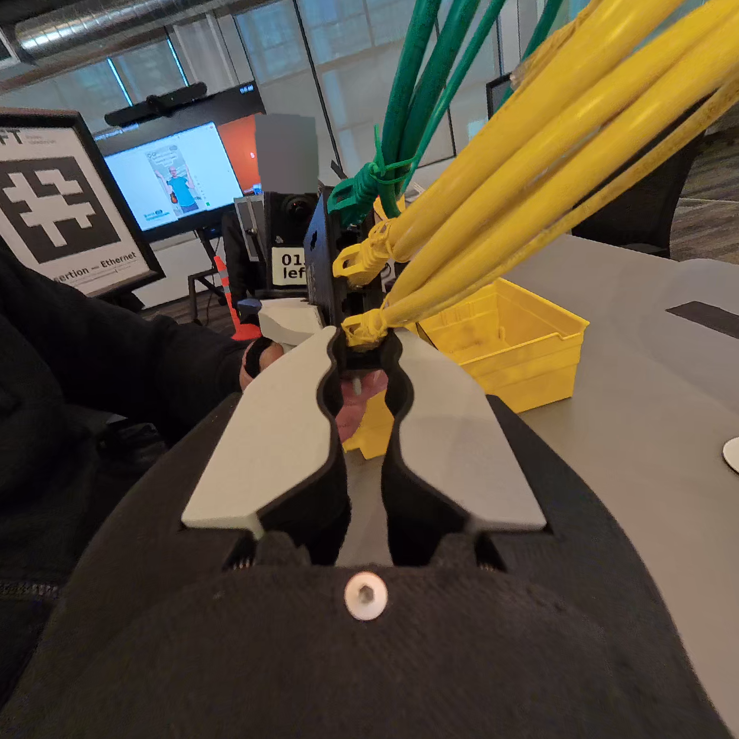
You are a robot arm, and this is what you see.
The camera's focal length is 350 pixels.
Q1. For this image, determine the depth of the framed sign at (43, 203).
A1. Approximately 561 millimetres

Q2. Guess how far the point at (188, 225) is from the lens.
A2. Approximately 3326 millimetres

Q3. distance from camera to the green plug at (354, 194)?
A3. Approximately 135 millimetres

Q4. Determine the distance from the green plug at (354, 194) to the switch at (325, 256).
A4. Approximately 29 millimetres

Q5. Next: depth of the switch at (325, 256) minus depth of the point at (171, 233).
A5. Approximately -3193 millimetres

